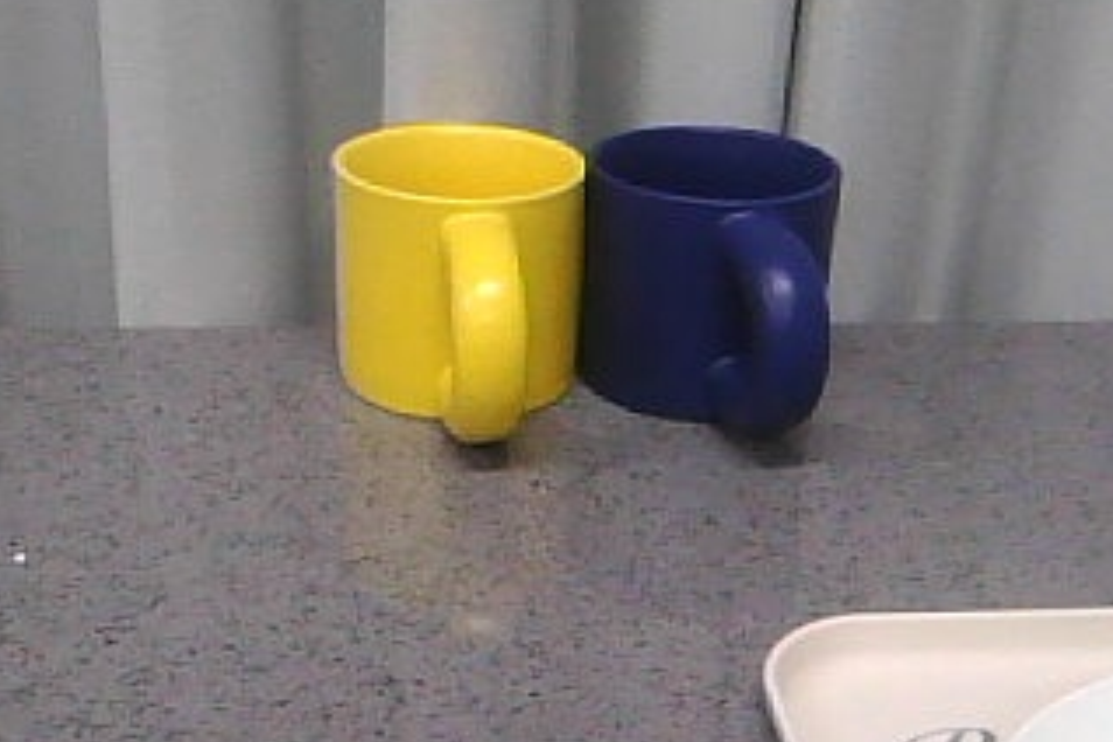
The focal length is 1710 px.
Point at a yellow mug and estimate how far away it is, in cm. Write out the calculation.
Pixel: (453, 211)
Endpoints: (337, 283), (579, 283)
Span in pixels = 579 - 337 = 242 px
Physical span ≈ 8.4 cm
Distance from the camera = focal length * physical span / span in pixels = 1710 * 8.4 / 242 = 59.4 cm
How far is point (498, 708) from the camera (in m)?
0.449
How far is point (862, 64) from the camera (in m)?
0.632
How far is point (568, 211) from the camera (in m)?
0.582
